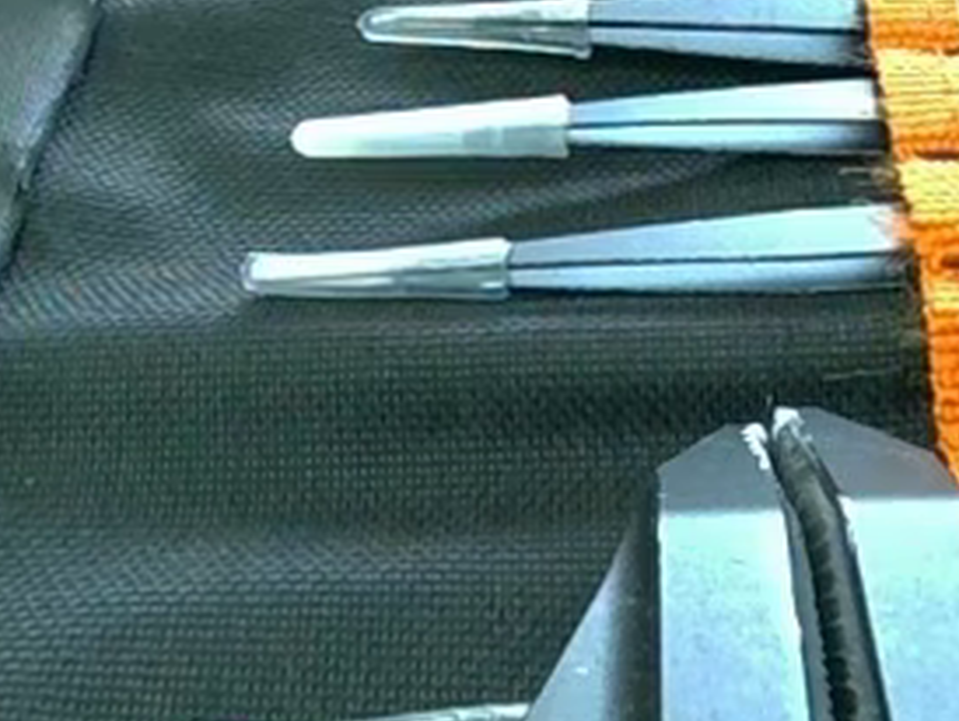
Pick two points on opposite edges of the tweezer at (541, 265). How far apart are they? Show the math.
Physical size ≈ 5.7 cm
Edges: (246, 283), (903, 244)
Size in pixels = sqrt((903 - 246)^2 + (283 - 244)^2) = 658 px
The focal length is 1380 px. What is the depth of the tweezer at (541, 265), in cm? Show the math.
Distance = focal length * physical size / size in pixels = 1380 * 5.7 / 658 = 12.0 cm
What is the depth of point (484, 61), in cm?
14.5
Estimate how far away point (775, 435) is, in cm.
10.0
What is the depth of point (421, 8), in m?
0.143
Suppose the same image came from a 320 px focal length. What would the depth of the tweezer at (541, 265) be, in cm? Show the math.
Distance = focal length * physical size / size in pixels = 320 * 5.7 / 658 = 2.8 cm
